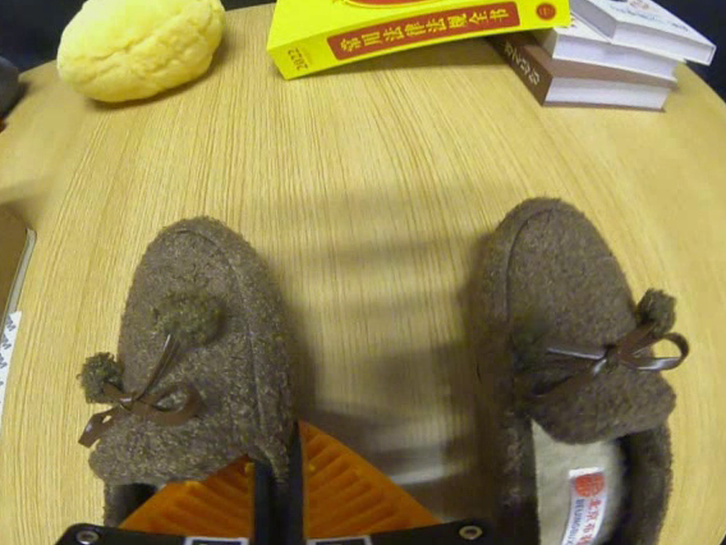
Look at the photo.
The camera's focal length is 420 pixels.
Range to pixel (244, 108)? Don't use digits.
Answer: Thirty-one centimetres
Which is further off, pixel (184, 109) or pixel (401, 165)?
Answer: Pixel (184, 109)
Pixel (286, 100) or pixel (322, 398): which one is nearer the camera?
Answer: Pixel (322, 398)
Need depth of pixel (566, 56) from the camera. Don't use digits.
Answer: Twenty-nine centimetres
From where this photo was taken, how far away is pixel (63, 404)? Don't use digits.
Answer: Nineteen centimetres
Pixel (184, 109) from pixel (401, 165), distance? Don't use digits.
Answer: Twenty centimetres
